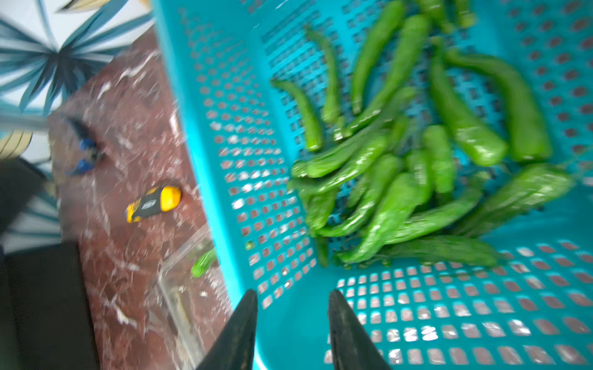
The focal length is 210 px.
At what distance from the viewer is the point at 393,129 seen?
17.4 centimetres

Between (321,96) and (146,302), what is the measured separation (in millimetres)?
442

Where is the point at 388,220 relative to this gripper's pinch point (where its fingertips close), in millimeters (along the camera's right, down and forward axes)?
(71, -24, 58)

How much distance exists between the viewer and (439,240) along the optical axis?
159mm

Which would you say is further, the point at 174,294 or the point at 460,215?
the point at 174,294

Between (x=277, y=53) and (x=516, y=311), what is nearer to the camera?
(x=516, y=311)

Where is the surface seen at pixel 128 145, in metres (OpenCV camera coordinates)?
(-0.303, -0.062, 0.386)

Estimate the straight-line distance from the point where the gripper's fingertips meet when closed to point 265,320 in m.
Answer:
0.077

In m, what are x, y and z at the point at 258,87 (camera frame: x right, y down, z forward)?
(-0.038, -0.101, 0.239)

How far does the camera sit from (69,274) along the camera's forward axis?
465 millimetres

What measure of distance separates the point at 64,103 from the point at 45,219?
27.4 cm

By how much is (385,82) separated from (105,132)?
0.517 m

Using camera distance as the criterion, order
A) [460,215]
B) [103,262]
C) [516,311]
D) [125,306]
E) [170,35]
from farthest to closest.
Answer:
[103,262]
[125,306]
[170,35]
[460,215]
[516,311]

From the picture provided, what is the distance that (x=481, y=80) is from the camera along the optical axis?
16.7cm

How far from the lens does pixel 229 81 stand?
207 millimetres

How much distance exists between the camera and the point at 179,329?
1.119 feet

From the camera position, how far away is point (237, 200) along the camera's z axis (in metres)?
0.170

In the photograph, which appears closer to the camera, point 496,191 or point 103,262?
point 496,191

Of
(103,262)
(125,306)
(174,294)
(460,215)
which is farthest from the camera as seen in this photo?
(103,262)

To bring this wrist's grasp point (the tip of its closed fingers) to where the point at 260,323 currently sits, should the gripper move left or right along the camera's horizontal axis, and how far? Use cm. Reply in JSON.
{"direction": "left", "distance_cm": 2.3}

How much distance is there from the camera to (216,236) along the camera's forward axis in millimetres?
156

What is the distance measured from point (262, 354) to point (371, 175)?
147 mm

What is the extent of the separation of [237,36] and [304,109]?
4.60 inches

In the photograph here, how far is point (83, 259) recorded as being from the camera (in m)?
0.479

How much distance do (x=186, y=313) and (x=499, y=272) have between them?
39.0 centimetres

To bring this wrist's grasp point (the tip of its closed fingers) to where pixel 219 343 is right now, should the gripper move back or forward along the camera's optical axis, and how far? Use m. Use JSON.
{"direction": "back", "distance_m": 0.030}

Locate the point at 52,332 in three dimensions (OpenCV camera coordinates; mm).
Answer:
(-477, 281, 414)
